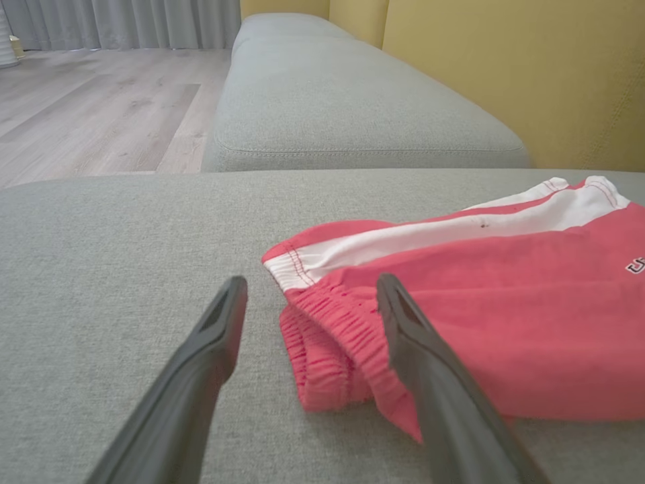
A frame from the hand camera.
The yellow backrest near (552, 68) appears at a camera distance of 580mm.
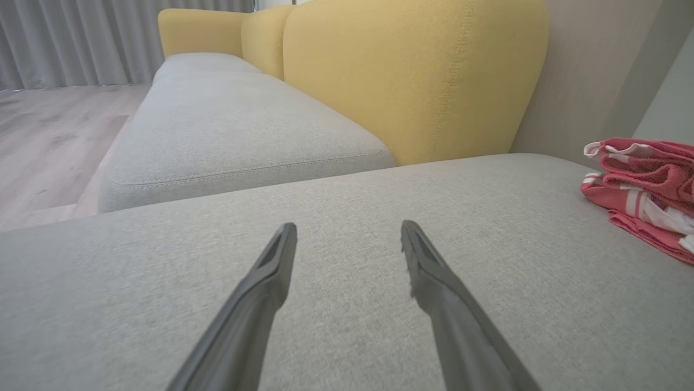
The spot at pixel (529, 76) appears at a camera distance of 573mm.
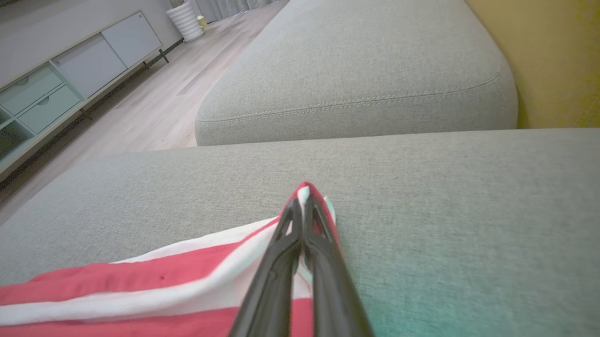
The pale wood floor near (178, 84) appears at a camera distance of 1799mm.
